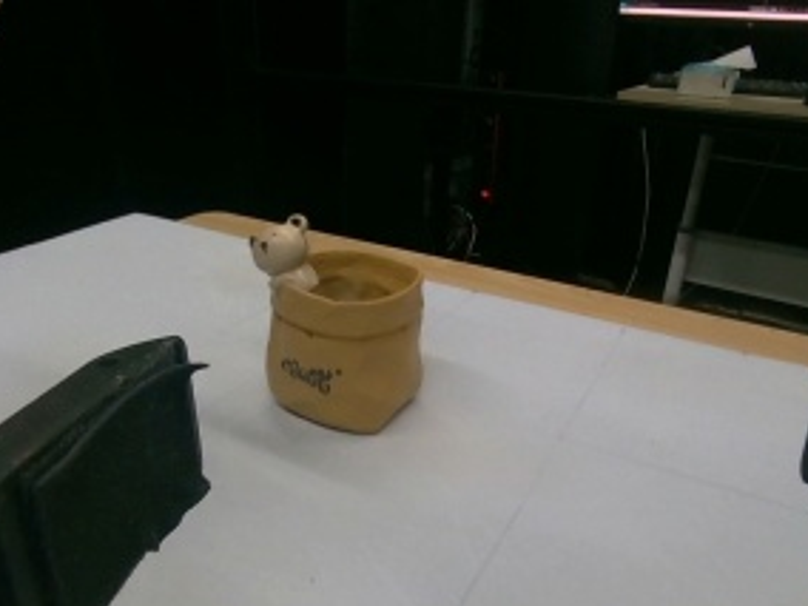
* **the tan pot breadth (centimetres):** 8
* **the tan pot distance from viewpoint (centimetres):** 30
